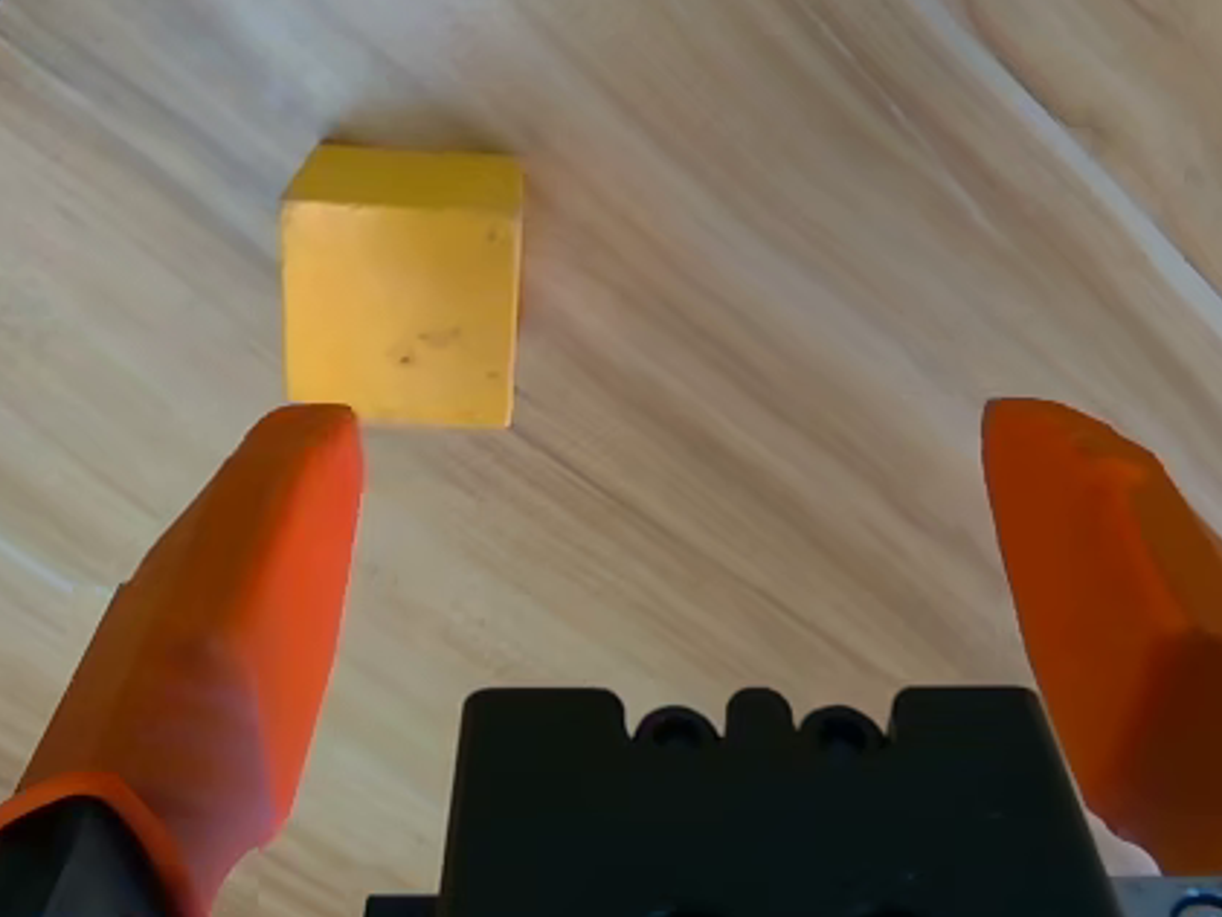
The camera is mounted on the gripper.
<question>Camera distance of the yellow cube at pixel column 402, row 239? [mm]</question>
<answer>~186 millimetres</answer>
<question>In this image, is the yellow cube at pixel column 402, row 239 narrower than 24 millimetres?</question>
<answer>nope</answer>
